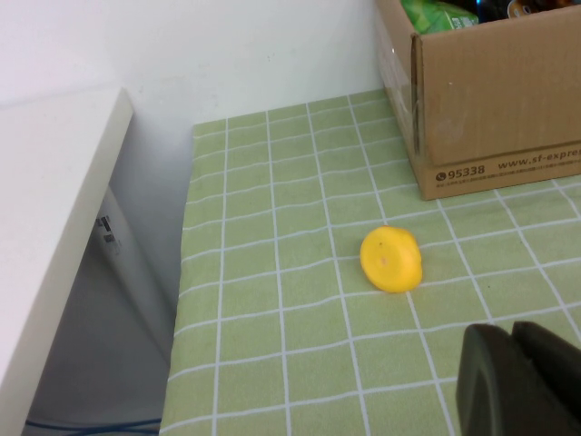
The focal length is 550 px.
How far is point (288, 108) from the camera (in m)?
0.690
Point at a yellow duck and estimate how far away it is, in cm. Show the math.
Pixel: (390, 259)
Edges: (391, 226), (391, 292)
Span in pixels = 292 - 226 = 66 px
True span ~ 5.0 cm
Distance from the camera = focal length * true span / span in pixels = 550 * 5.0 / 66 = 41.7 cm
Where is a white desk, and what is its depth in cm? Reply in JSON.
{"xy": [54, 228], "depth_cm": 47.2}
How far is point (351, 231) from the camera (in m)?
0.491
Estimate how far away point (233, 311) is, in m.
0.446
